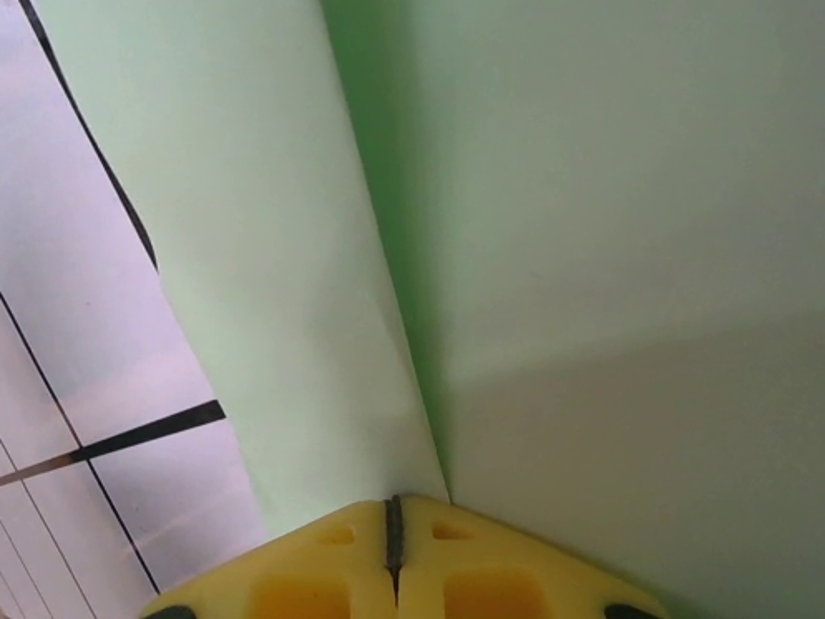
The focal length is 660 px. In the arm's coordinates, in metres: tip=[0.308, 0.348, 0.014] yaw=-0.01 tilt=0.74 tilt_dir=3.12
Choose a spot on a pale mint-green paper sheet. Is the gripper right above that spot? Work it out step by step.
Pale mint-green paper sheet: pixel (178, 5)
Spot straight below the gripper: (408, 526)
Error right in the image ~ -0.038 m
Error up in the image ~ 0.070 m
Image right, in the arm's axes = (cos(yaw), sin(yaw)) = (cos(-0.01), sin(-0.01)) = (1.000, -0.010)
Image up, in the arm's axes = (-sin(yaw), cos(yaw)) = (0.010, 1.000)
Move = error right * image right + error up * image up = -0.038 * (1.000, -0.010) + 0.070 * (0.010, 1.000) = (-0.037, 0.070) m
Target = tip + move = (0.308, 0.348) + (-0.037, 0.070) = (0.271, 0.418) m
Length of the move = sqrt((-0.037)**2 + 0.070**2) = 0.079 m
Lined up (within 0.02 m)? 0.079 >= 0.02, so no
